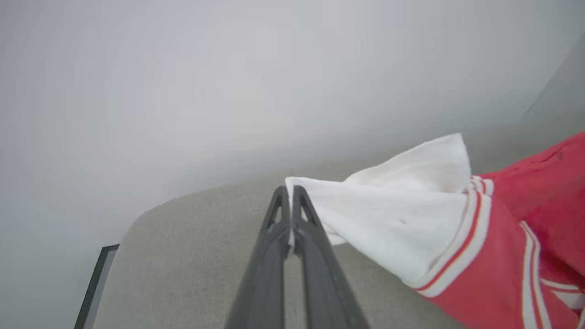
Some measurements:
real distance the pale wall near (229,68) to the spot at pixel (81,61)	22.0 cm
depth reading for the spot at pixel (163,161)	48.7 cm
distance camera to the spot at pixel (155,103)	39.6 cm
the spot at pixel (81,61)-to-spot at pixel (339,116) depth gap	14.5 cm
